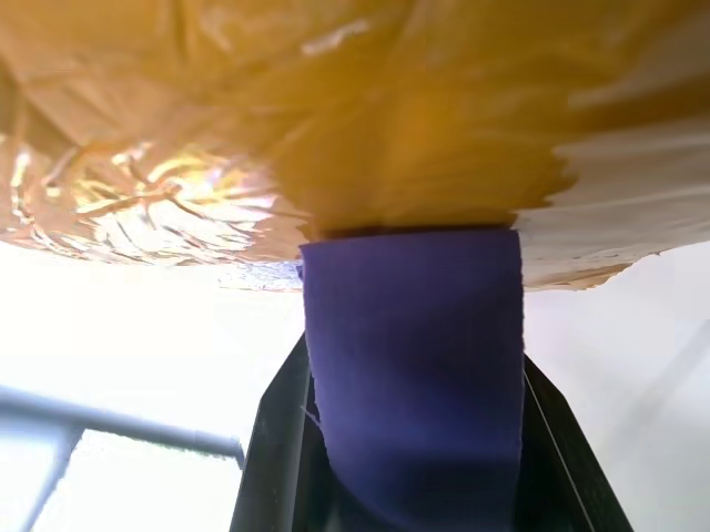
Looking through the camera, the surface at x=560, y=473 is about 60 mm away.
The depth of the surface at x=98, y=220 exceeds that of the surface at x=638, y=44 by 42 mm.
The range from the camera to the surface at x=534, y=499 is 63 mm.
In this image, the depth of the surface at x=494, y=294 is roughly 56 mm.
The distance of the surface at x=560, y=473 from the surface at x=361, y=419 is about 29 mm.
